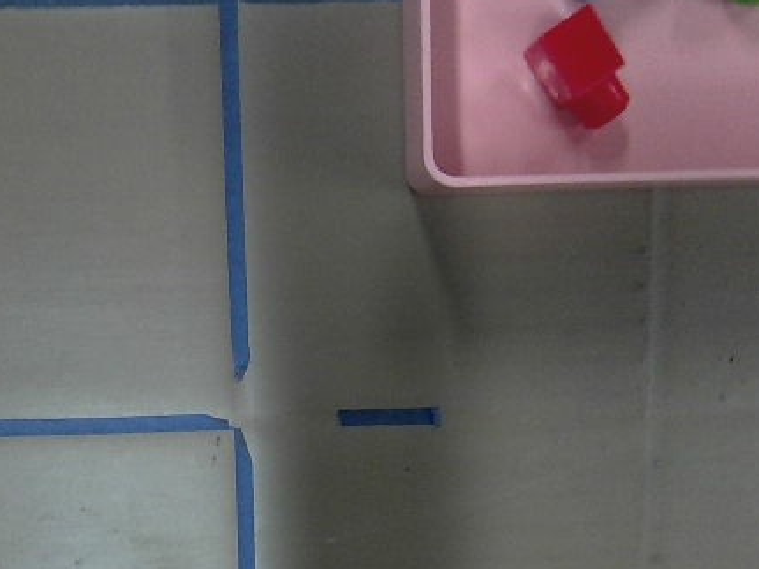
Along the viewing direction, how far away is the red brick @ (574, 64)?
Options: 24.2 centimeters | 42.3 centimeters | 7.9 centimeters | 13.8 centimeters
42.3 centimeters
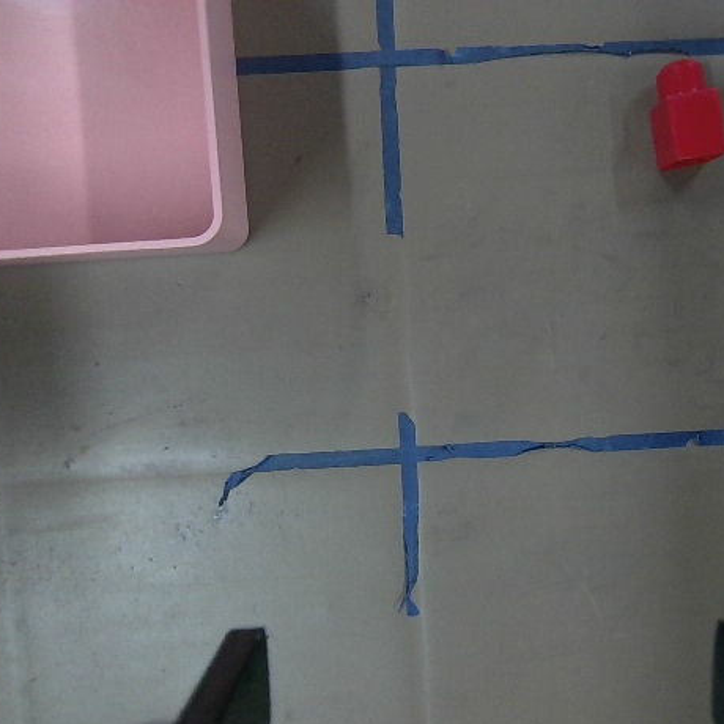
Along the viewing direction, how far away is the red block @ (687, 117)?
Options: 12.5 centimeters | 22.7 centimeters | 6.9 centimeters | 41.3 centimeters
41.3 centimeters
